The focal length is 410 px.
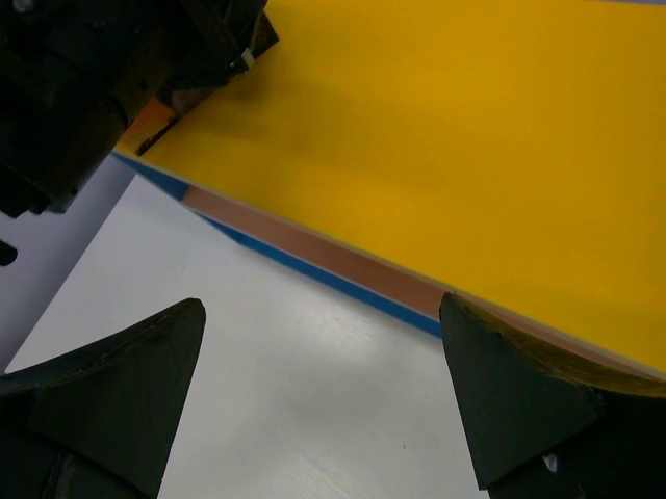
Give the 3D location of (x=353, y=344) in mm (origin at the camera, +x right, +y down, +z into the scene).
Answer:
(22, 110, 488)

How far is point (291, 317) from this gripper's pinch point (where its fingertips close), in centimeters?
38.5

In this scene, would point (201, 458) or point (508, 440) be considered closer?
point (508, 440)

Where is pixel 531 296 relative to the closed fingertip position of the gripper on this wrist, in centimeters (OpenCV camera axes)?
(10.1, 0.3, 5.1)

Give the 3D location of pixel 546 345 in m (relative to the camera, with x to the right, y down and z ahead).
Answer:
(0.050, 0.022, 0.096)

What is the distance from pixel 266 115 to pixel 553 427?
274 mm

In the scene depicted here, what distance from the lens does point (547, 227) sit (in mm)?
209

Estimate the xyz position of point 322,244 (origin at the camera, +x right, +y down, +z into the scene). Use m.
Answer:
(-0.012, -0.007, 0.388)

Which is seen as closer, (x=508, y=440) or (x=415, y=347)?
(x=508, y=440)

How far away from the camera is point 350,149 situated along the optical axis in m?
0.264

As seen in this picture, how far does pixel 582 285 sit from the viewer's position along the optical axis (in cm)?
19.5

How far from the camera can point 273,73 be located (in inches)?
12.23

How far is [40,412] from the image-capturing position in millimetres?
67

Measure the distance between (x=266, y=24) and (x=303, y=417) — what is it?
0.401 m

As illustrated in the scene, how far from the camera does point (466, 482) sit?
0.404m

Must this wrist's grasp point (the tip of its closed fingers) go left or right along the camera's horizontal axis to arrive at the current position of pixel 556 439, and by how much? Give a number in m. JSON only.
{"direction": "right", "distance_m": 0.044}

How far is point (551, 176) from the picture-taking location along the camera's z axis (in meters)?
0.217

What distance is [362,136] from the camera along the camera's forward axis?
264 mm

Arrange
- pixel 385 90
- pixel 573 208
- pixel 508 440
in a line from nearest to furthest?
pixel 508 440
pixel 573 208
pixel 385 90

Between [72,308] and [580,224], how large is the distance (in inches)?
27.86

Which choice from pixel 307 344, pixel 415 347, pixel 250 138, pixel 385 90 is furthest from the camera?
pixel 307 344

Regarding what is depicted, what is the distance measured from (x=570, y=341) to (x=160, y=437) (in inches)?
7.06

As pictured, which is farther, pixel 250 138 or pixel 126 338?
pixel 250 138

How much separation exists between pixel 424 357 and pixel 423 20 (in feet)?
1.088

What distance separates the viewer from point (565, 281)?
19.8 centimetres

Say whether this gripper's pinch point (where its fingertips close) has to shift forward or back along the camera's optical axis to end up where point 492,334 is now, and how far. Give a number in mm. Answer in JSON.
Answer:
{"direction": "back", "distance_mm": 48}

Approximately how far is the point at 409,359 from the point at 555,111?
310mm
